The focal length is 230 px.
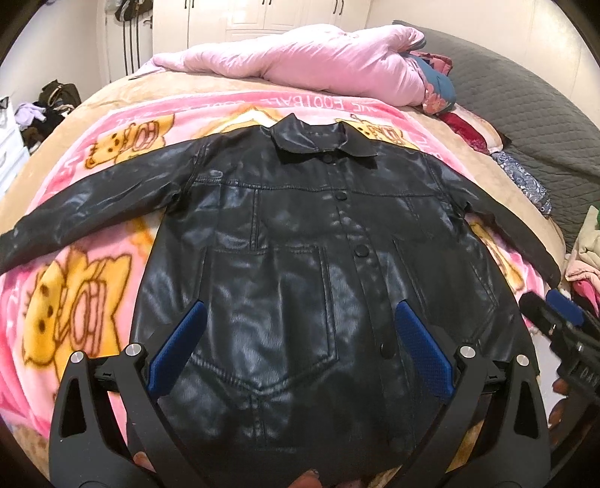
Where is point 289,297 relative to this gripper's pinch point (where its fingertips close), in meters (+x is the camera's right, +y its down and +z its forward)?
(-0.009, 0.018, 0.078)

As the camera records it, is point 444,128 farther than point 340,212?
Yes

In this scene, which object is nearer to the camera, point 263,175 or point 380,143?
point 263,175

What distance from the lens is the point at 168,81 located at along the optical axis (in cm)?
77.3

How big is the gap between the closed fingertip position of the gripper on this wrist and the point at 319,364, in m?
0.083

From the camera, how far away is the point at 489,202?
0.332 metres

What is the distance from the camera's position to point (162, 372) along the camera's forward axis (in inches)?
2.45

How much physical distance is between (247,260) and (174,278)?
0.255ft

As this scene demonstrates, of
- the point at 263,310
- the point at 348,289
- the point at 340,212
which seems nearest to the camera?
the point at 263,310

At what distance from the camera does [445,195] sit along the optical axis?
14.27 inches

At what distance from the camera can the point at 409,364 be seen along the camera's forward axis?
0.178 metres

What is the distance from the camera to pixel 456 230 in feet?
1.043

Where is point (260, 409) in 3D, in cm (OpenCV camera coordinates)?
(-3.0, 13.2, 14.2)

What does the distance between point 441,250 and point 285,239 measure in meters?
0.215

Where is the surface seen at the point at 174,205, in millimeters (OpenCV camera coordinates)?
(-158, -42, 259)

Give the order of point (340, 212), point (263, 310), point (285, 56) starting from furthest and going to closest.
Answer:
point (285, 56) > point (340, 212) > point (263, 310)

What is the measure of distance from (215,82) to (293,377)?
101.8 cm

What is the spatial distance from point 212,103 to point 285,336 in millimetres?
610

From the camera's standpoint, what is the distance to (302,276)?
0.225 meters

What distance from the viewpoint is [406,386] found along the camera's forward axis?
16.6 centimetres

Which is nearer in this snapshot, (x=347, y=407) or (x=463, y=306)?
(x=347, y=407)

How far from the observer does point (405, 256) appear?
0.854ft

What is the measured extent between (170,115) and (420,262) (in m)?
0.568

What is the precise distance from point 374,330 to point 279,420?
0.118 meters

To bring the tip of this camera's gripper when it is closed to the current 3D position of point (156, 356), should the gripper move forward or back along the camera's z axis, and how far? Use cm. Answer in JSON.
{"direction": "back", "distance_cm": 6.7}

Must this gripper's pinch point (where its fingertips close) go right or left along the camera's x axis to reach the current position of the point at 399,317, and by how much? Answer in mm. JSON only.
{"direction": "right", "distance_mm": 52}

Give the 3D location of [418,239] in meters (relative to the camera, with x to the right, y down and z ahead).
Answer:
(0.165, 0.000, 0.290)
